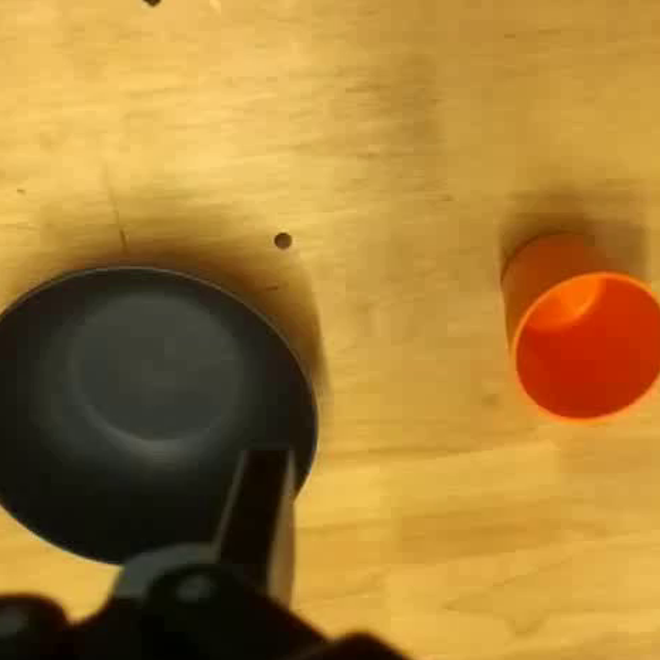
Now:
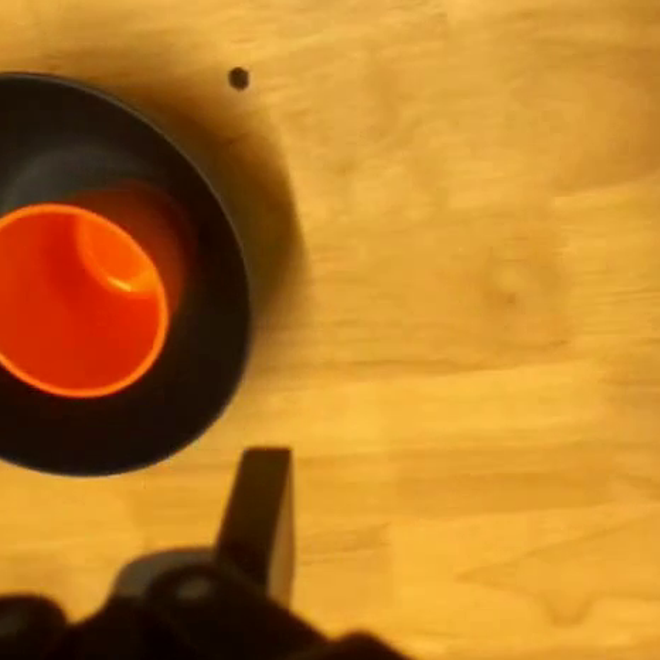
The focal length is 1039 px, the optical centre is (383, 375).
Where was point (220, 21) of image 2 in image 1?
[269, 198]
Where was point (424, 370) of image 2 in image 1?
[420, 454]
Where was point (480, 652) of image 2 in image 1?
out of view
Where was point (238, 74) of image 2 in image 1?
[282, 237]
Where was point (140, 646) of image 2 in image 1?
on the gripper
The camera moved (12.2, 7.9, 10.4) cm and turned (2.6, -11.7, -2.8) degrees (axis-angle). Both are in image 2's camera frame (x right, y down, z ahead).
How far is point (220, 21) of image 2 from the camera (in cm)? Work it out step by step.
Match in image 1: (269, 198)
Lens distortion: small
With the camera's turn undone = (269, 198) rotated by (-2.6, 11.7, 2.8) degrees = (490, 246)
Disparity in x = 490 - 220 = 270 px
Pixels from centre = 490 - 383 = 107 px
Depth = (focal length · move right - pixels from centre · move ahead) / disparity = (1039 · 12.2 - 107 · 10.4) / 270 = (12675.8 - 1112.8) / 270 = 11563 / 270 = 42.8 cm
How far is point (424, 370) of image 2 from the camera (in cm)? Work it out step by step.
Match in image 1: (420, 454)
Lens distortion: small
With the camera's turn undone = (420, 454) rotated by (-2.6, 11.7, 2.8) degrees = (632, 512)
Disparity in x = 632 - 424 = 208 px
Pixels from centre = 632 - 383 = 249 px
Depth = (focal length · move right - pixels from centre · move ahead) / disparity = (1039 · 12.2 - 249 · 10.4) / 208 = (12675.8 - 2589.6) / 208 = 10086.2 / 208 = 48.5 cm
